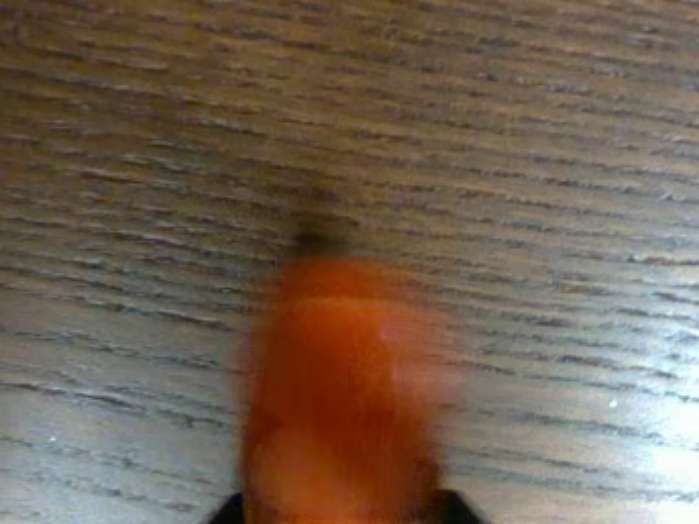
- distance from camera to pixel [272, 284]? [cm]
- Roughly 8.0cm from the viewpoint.
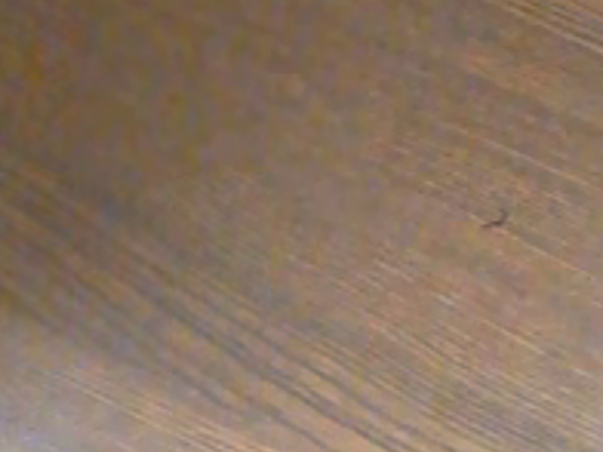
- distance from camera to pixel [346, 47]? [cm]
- Roughly 34.8cm from the viewpoint.
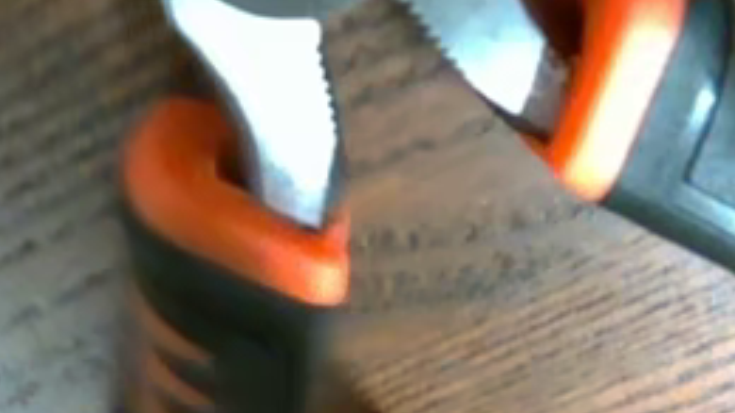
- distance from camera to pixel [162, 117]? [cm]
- Roughly 6.8cm from the viewpoint.
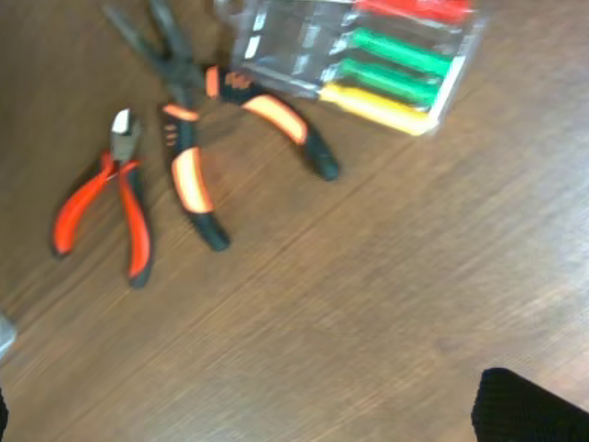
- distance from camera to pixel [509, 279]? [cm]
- Roughly 28.5cm from the viewpoint.
